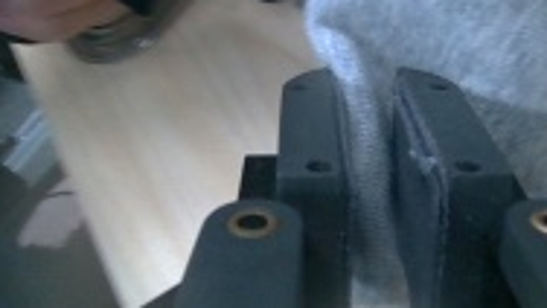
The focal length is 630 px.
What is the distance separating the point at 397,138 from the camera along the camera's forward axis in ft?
0.293

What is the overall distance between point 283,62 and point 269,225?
4.39 inches

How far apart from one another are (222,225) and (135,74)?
5.91 inches

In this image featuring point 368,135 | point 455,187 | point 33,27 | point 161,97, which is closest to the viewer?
point 455,187

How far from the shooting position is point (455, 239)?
0.072 metres

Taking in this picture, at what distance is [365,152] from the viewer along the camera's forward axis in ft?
0.299

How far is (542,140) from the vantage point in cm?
9.1

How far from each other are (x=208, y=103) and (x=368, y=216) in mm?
102

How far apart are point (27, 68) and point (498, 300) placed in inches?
8.55

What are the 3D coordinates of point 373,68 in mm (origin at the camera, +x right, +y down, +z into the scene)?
(15, -13, 94)

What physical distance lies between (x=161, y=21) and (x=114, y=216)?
66mm

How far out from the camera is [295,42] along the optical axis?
174 millimetres

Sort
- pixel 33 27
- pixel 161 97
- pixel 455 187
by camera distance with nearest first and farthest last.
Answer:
1. pixel 455 187
2. pixel 33 27
3. pixel 161 97

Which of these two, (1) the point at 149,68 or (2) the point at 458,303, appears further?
(1) the point at 149,68

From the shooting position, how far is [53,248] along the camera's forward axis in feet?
1.018

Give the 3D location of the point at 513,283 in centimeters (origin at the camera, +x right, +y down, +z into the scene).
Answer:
(2.4, 1.3, 6.4)

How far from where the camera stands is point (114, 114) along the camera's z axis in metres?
0.207

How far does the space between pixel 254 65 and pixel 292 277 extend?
125mm

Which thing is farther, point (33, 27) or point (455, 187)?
point (33, 27)

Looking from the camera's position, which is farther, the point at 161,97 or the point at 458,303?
the point at 161,97

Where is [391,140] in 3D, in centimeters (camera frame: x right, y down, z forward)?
(1.7, -0.2, 9.2)

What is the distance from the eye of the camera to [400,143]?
0.289ft

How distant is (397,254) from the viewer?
9.0 centimetres
